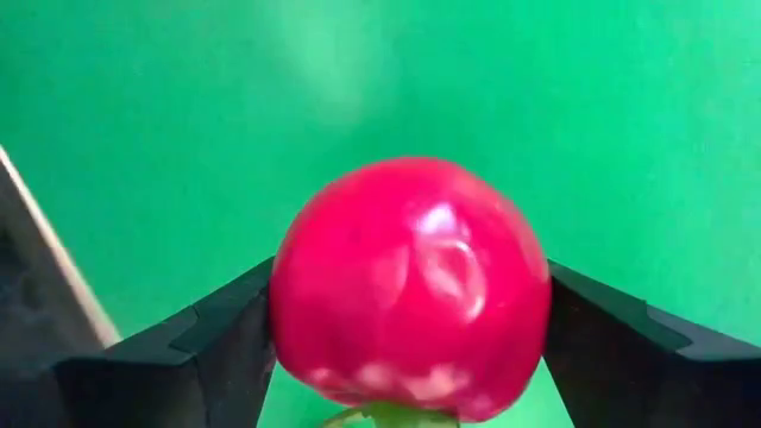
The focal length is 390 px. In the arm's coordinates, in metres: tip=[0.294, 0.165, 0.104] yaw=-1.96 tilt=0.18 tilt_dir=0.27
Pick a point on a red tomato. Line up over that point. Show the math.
Red tomato: pixel (410, 283)
Going straight down, the gripper lands at: (417, 279)
Offset right in the picture ≈ -0.001 m
Offset up in the picture ≈ 0.010 m
Picture right, in the arm's axes = (cos(yaw), sin(yaw)) = (cos(-1.96), sin(-1.96)) = (-0.379, -0.925)
Picture up, in the arm's axes = (-sin(yaw), cos(yaw)) = (0.925, -0.379)
Move = offset right × picture right + offset up × picture up = -0.001 × (-0.379, -0.925) + 0.010 × (0.925, -0.379) = (0.010, -0.003) m
Target = tip + move = (0.294, 0.165) + (0.010, -0.003) = (0.304, 0.162) m
Distance to move = √(0.010² + (-0.003)²) = 0.010 m
Already lined up (within 0.02 m)? 0.010 < 0.02, so yes
